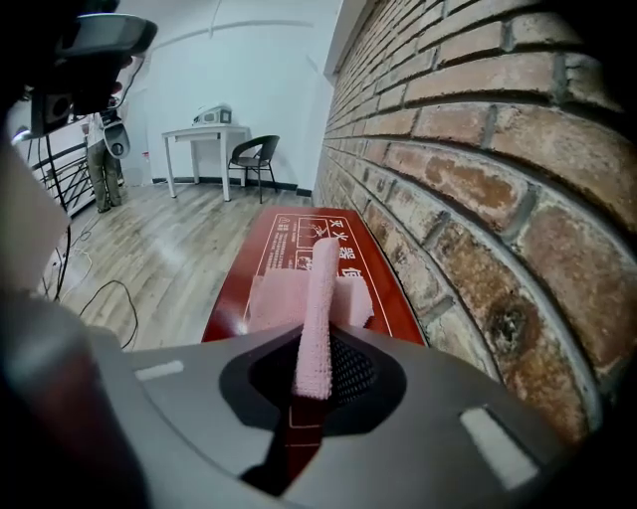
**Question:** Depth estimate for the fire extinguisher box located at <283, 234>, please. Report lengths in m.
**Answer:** 0.214 metres.

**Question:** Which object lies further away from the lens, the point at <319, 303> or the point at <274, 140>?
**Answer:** The point at <274, 140>.

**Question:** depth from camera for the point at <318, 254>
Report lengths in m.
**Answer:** 0.123 metres.

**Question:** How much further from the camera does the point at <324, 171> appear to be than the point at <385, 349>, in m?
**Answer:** 0.940 metres.

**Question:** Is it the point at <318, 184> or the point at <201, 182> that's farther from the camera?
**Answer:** The point at <201, 182>.

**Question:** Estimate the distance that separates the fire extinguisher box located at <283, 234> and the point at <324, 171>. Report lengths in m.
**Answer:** 0.962 metres.

